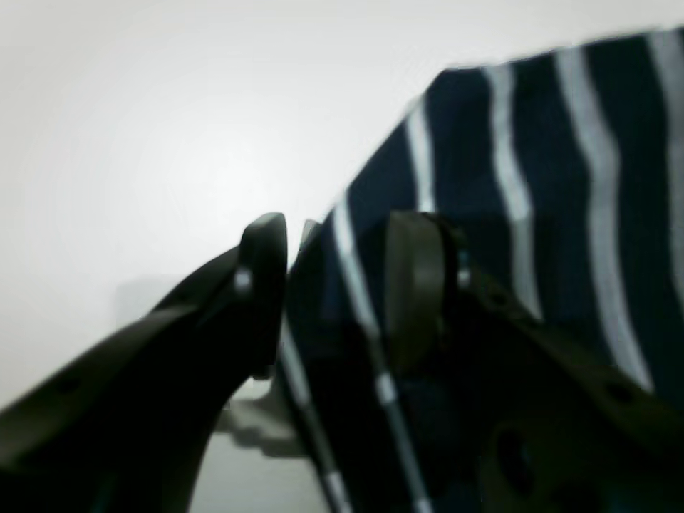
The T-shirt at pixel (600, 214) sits 14.8 cm from the camera.
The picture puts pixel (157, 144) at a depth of 13.6 cm.
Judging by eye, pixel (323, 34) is 13.5 cm from the camera.
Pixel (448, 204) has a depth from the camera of 14.7 cm.
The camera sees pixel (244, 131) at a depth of 13.6 cm.
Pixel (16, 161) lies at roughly 13.6 cm from the camera.
